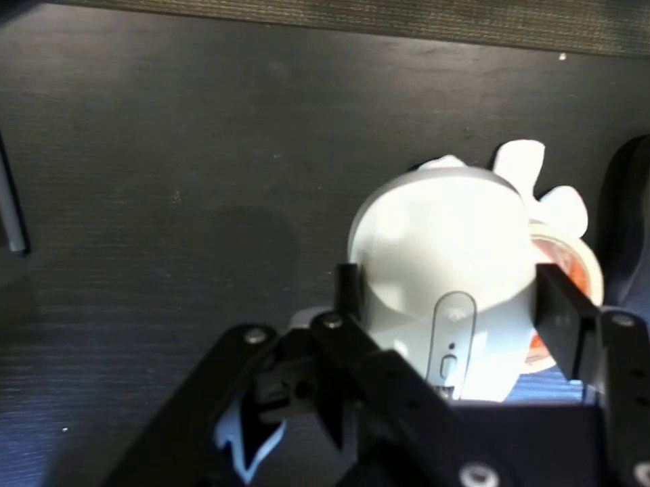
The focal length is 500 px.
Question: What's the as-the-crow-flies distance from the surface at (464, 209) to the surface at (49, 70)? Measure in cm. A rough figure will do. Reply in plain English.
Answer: Around 29 centimetres.

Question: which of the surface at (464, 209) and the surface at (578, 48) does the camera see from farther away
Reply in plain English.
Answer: The surface at (578, 48) is more distant.

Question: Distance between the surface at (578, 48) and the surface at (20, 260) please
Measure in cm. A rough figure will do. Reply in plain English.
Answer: My estimate is 42 centimetres.

